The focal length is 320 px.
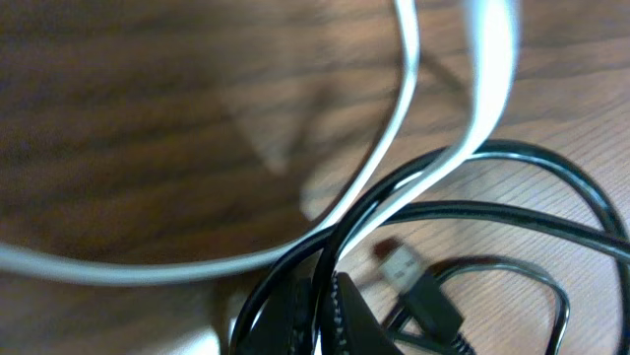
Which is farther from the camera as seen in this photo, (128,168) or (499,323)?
(499,323)

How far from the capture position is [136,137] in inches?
2.83

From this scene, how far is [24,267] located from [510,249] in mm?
174

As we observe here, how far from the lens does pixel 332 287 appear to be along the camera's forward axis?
0.278ft

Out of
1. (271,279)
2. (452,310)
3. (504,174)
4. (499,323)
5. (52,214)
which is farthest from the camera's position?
(499,323)

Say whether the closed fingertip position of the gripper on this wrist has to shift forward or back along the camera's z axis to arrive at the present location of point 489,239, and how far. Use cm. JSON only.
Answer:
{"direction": "forward", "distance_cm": 4.4}

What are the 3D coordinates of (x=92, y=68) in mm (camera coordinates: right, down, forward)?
(-47, -23, 66)

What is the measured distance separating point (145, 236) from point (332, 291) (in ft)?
0.159

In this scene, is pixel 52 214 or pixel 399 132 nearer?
pixel 52 214

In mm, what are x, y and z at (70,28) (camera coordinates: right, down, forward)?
(-49, -30, 63)

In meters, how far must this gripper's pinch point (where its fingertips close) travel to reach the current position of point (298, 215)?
0.023

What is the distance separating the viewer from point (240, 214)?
0.086 meters

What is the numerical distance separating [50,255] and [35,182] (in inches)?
0.64

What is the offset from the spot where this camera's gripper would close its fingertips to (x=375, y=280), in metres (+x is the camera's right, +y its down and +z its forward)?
(0.022, 0.003, 0.018)

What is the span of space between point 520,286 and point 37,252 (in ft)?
0.623

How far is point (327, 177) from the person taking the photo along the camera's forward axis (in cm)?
9.6

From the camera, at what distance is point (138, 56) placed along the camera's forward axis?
0.226ft

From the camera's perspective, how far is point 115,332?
0.255 feet

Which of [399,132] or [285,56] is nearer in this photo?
[285,56]

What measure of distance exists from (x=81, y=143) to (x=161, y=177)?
0.017m

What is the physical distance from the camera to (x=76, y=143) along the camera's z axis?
0.220ft

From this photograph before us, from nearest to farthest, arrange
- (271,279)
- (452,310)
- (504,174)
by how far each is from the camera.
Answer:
(271,279) → (452,310) → (504,174)

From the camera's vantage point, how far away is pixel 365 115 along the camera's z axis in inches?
3.87

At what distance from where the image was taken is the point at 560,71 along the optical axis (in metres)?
0.140

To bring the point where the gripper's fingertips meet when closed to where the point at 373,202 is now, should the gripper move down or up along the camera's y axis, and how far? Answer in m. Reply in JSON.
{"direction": "up", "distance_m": 0.026}

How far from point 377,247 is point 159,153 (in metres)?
0.074

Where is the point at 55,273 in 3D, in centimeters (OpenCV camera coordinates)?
(-5.8, 2.1, 7.0)
